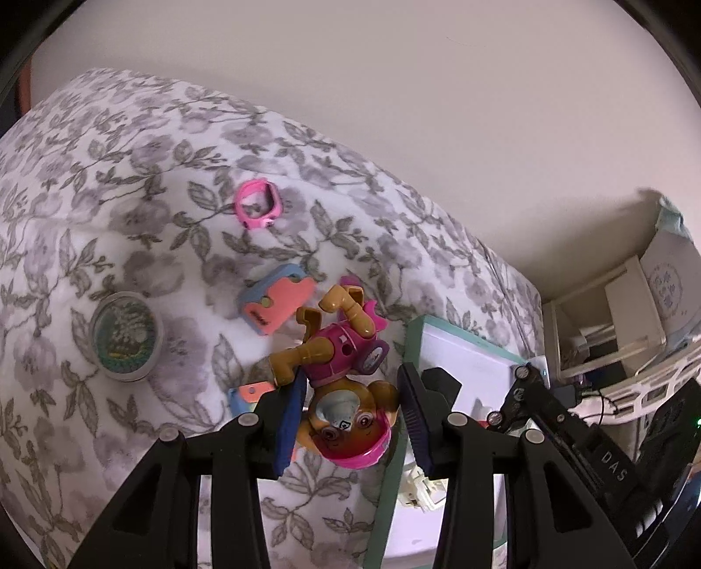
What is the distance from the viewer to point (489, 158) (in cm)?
35.6

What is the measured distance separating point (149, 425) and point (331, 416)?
0.569 ft

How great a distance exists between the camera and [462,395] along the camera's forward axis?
30.5cm

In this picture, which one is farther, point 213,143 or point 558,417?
point 213,143

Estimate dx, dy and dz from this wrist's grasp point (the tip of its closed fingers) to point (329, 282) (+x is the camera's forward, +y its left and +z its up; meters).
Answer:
(0.152, 0.021, 0.055)

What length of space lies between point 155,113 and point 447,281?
0.523 meters

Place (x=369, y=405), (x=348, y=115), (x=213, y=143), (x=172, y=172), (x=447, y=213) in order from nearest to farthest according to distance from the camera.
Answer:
(x=369, y=405)
(x=172, y=172)
(x=213, y=143)
(x=348, y=115)
(x=447, y=213)

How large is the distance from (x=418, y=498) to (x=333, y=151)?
1.553 feet

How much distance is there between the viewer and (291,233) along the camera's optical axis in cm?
28.4

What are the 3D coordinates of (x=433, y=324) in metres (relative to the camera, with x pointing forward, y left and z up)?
(0.299, -0.096, -0.027)

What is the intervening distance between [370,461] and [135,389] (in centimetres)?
19.4

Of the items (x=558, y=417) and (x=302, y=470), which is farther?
(x=302, y=470)

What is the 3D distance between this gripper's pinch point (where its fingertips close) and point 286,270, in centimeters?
14.4

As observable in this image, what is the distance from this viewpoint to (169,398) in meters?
0.173

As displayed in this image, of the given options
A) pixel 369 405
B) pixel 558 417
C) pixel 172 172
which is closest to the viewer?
pixel 369 405

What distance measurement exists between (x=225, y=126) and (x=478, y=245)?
0.473m

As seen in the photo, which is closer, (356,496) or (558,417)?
(558,417)

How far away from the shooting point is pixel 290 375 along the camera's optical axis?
0.317ft

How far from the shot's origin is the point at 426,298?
0.338 metres

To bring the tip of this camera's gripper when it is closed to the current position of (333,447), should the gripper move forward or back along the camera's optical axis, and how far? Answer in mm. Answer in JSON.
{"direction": "back", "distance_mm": 32}

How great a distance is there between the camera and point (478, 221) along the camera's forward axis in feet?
1.512

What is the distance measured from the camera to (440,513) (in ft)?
0.749

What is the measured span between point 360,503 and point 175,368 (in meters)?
0.208

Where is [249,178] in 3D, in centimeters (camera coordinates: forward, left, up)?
(27.8, 11.7, 14.4)

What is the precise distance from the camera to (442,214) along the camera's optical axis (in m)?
0.433

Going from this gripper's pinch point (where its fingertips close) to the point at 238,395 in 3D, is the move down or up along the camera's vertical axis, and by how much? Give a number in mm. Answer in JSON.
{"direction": "down", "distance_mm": 38}

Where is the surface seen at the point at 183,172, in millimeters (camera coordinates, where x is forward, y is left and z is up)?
(248, 197, 153)
